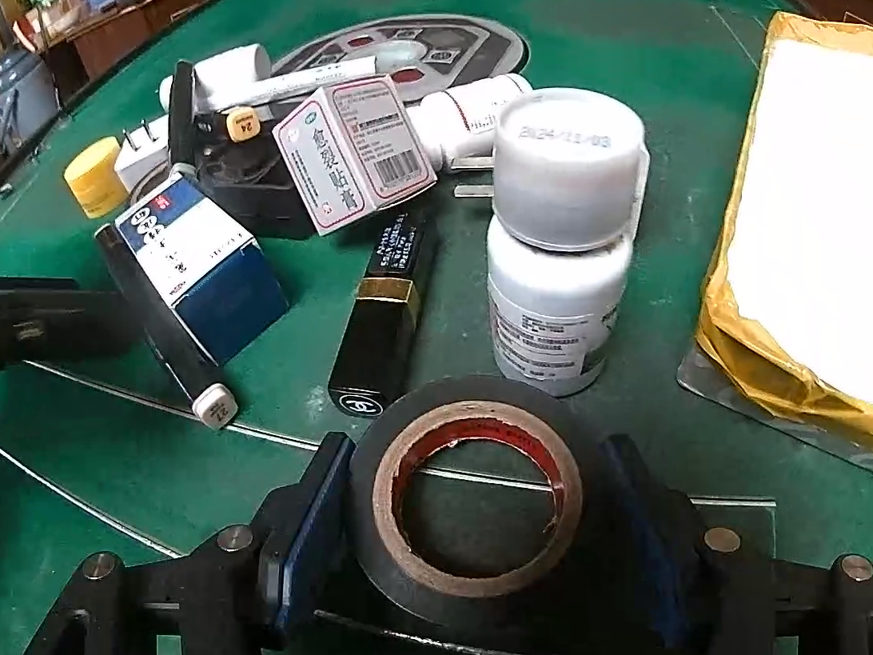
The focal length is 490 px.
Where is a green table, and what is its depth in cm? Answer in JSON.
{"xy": [81, 443], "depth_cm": 13.8}
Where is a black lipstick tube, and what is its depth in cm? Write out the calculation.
Location: (381, 315)
Endpoints: (354, 298), (418, 318)
Span in the image = √((418 − 354)² + (318 − 298)²) = 67 px
Real span ≈ 2.1 cm
Distance from the camera = focal length × real span ÷ span in the image = 490 × 2.1 ÷ 67 = 15.4 cm
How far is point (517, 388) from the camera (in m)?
0.116
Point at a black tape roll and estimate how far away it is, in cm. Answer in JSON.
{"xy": [472, 443], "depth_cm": 12.5}
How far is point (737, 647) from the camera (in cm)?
4.8
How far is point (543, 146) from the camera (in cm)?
8.4
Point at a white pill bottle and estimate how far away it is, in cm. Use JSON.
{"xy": [561, 250], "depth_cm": 10.0}
